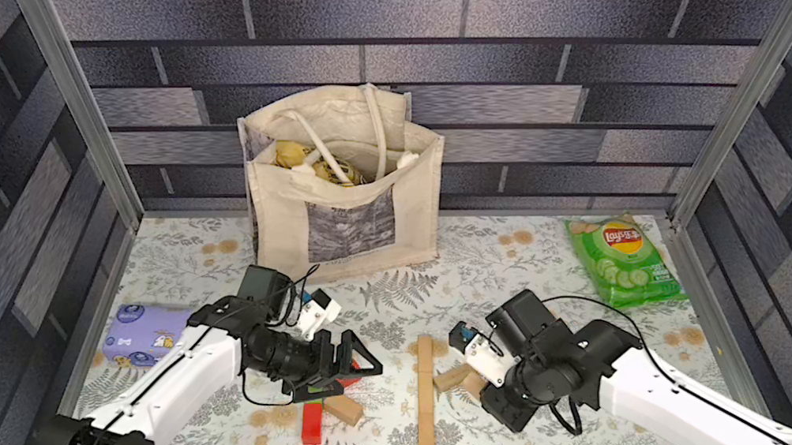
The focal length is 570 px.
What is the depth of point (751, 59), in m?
0.99
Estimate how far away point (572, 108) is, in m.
1.09
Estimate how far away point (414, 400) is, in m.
0.96
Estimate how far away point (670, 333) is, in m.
1.05
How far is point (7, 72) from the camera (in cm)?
85.5
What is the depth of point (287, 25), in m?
0.95
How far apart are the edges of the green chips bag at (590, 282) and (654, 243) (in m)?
0.15
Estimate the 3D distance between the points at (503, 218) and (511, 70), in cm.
33.1
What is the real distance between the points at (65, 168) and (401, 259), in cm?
63.8
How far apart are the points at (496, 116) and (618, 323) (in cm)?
45.3
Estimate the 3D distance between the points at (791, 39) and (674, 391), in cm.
75.7
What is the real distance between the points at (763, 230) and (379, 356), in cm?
71.3
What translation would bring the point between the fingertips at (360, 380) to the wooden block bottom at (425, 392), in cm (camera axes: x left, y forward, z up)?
-10.5, 13.9, -4.8
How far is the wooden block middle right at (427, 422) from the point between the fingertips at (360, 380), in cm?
17.2
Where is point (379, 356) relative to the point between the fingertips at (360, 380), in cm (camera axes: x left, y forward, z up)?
-2.8, 19.1, 0.5
